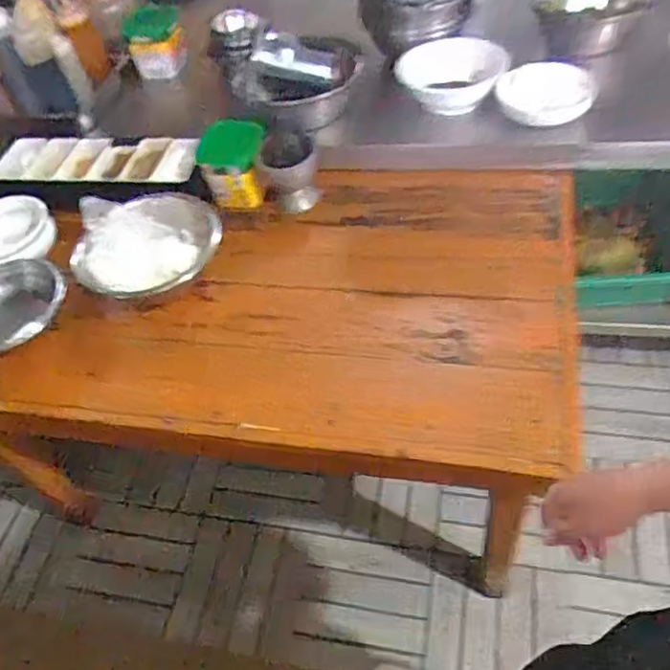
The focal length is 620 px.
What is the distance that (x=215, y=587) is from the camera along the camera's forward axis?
1.513m

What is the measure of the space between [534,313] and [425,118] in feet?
1.758

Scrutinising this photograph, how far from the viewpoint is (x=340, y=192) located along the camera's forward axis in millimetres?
1256

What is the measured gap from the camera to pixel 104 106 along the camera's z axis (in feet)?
5.062

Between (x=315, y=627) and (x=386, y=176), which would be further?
(x=315, y=627)

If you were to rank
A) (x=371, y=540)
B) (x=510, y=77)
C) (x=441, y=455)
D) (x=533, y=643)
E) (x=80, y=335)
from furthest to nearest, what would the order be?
(x=371, y=540) > (x=533, y=643) > (x=510, y=77) > (x=80, y=335) > (x=441, y=455)

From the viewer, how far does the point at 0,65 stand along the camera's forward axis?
4.564 ft

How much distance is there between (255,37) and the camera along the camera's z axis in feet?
4.619

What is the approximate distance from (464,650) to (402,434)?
78.3 cm

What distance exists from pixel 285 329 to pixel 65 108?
87.0 cm

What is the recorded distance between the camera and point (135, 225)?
1.149m

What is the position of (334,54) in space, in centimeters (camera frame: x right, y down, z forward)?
(-0.1, -59.4, 130.6)

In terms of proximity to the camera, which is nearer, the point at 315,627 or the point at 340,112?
the point at 340,112

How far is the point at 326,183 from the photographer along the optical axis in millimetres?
1252

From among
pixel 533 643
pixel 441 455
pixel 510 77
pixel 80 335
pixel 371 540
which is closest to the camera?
pixel 441 455

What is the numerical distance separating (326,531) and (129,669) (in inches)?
21.73

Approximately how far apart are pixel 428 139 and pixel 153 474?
3.584 ft

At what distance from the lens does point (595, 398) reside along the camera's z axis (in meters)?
1.726

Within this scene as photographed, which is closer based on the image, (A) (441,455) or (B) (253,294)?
(A) (441,455)

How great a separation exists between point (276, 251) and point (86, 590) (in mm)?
1045

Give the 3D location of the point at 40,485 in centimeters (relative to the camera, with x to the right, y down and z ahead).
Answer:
(-75.3, 38.6, 158.2)

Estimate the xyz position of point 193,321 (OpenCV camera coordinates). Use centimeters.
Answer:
(-24.8, -2.4, 108.5)

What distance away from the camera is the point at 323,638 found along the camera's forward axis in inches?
56.83
